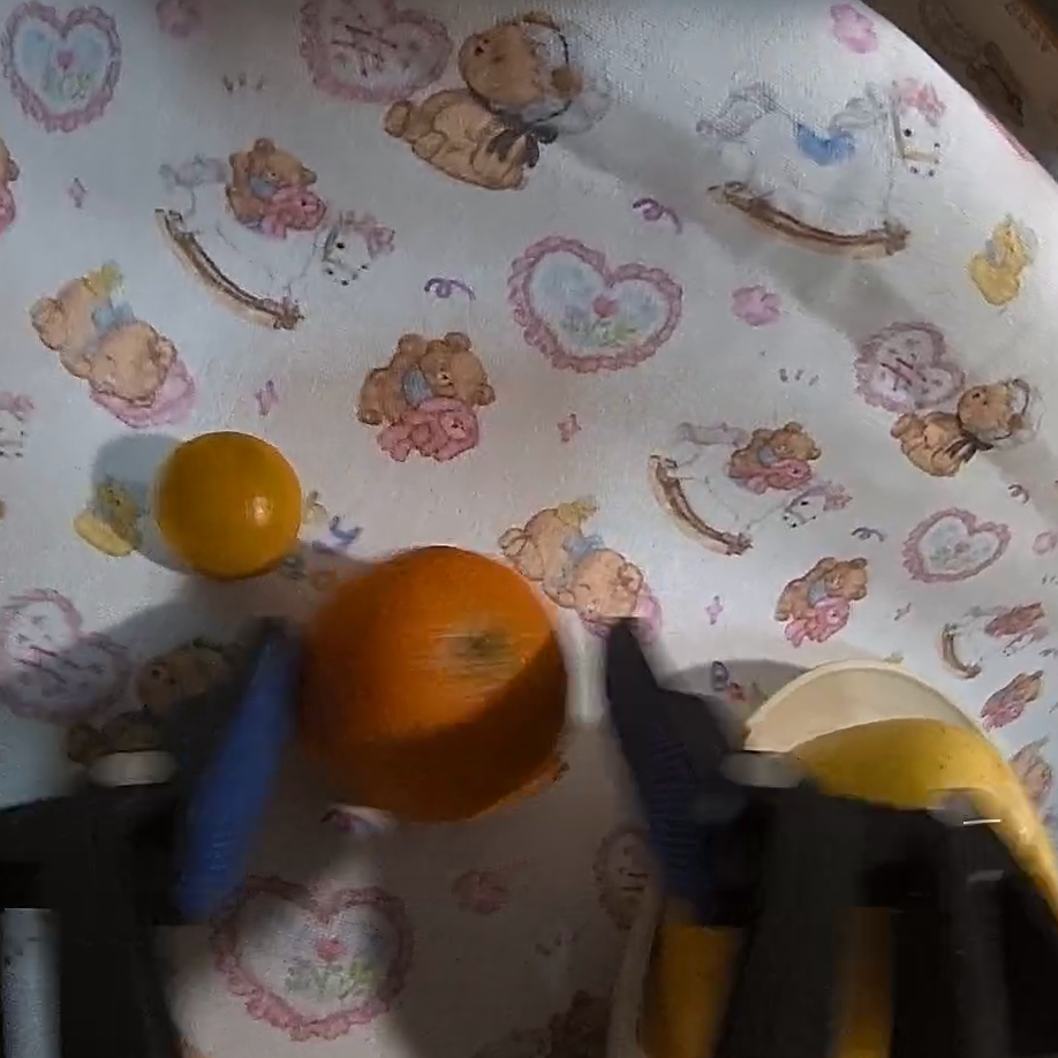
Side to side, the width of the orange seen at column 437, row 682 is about 0.041m.
